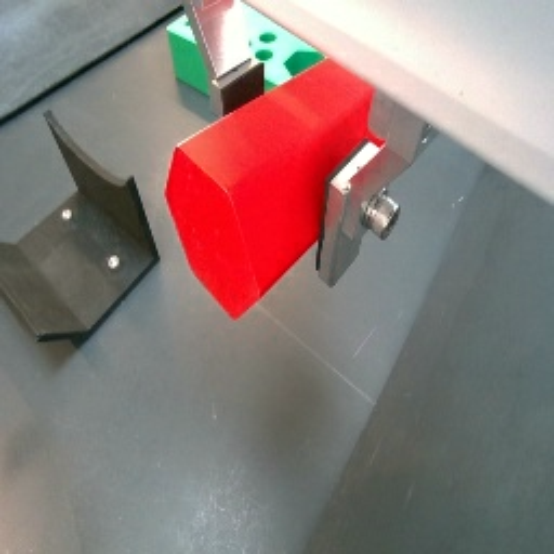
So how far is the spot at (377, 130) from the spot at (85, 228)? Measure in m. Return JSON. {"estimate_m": 0.303}
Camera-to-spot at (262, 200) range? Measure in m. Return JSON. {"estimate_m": 0.112}
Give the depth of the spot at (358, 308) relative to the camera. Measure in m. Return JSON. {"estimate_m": 0.284}
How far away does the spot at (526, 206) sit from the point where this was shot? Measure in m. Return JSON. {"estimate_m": 0.264}
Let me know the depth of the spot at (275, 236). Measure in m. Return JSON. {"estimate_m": 0.120}
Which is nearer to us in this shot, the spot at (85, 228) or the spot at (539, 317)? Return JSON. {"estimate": "spot at (539, 317)"}
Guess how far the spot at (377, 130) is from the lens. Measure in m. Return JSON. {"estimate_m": 0.111}
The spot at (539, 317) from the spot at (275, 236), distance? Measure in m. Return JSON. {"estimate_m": 0.171}
